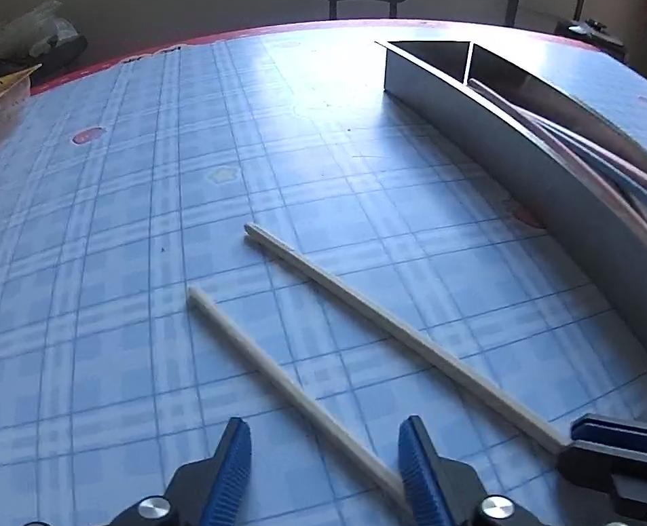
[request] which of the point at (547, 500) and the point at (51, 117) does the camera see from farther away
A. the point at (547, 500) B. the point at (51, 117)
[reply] B
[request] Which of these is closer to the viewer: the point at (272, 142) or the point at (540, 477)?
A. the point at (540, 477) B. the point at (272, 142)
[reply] A
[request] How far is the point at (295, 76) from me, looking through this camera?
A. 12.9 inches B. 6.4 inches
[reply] A
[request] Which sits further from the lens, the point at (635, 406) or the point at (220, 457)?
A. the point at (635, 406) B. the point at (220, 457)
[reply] A
